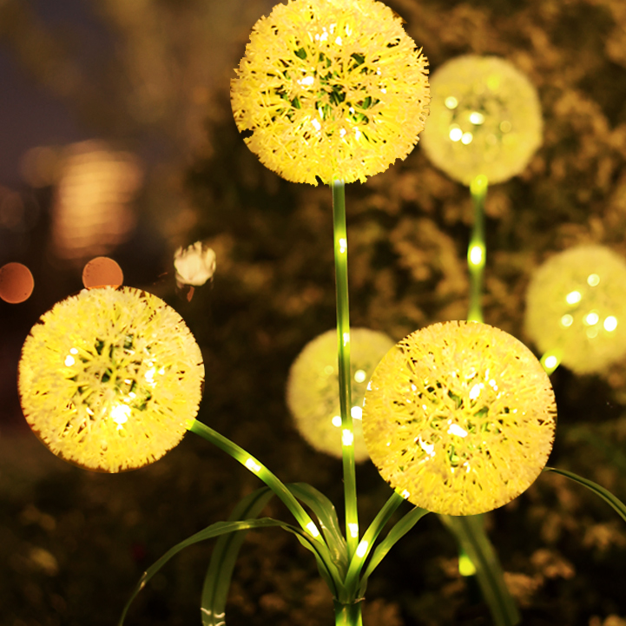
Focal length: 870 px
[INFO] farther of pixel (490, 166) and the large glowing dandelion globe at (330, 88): pixel (490, 166)
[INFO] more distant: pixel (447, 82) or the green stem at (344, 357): pixel (447, 82)
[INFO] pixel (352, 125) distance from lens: 42.5 centimetres
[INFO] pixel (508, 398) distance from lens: 39.6 centimetres
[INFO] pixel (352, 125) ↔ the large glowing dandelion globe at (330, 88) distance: 2.0 centimetres
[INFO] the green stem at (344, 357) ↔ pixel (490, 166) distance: 21.2 centimetres
